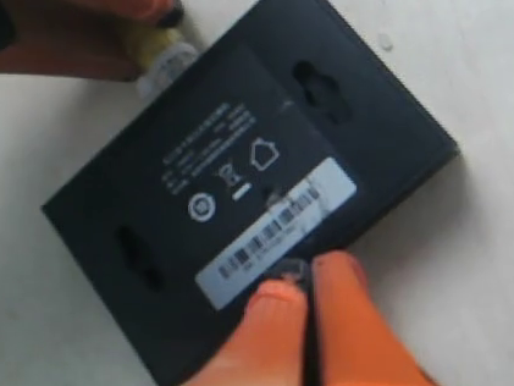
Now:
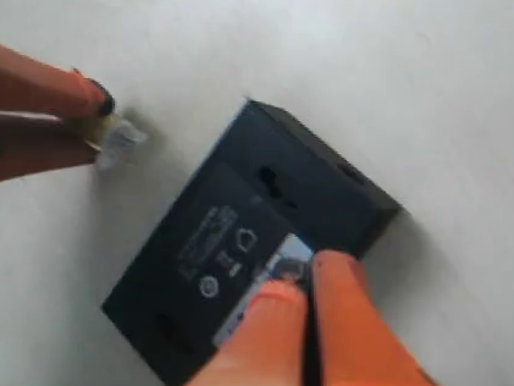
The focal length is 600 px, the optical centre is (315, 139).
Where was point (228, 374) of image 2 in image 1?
on the gripper
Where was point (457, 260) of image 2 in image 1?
out of view
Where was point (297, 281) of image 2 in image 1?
on the gripper
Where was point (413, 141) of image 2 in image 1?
out of view
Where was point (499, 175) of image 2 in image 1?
out of view
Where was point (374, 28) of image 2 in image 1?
out of view
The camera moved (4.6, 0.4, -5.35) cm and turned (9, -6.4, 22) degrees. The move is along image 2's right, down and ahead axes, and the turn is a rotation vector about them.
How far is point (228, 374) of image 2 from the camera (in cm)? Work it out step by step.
Same point in image 1: it moves with the camera, so can't triangulate
Depth by eye ~ 7.5 cm
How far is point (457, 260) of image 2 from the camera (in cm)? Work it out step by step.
Same point in image 1: out of view, so can't triangulate
Depth by eye ~ 16.3 cm
